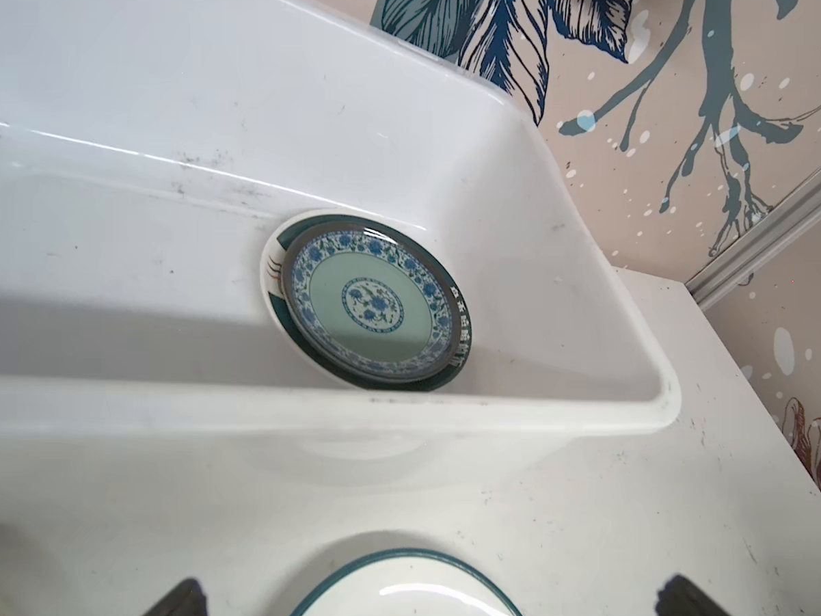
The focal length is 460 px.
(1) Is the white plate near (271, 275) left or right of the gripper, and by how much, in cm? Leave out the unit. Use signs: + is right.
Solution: -11
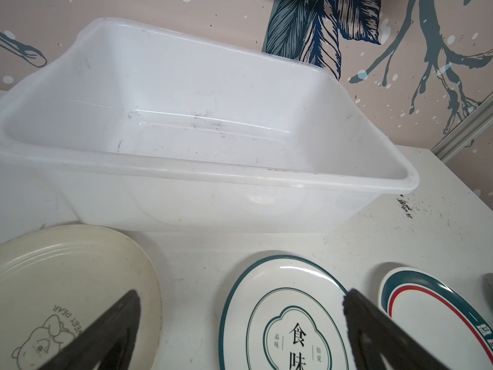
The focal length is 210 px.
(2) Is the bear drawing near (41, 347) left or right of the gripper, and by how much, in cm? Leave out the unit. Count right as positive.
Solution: -18
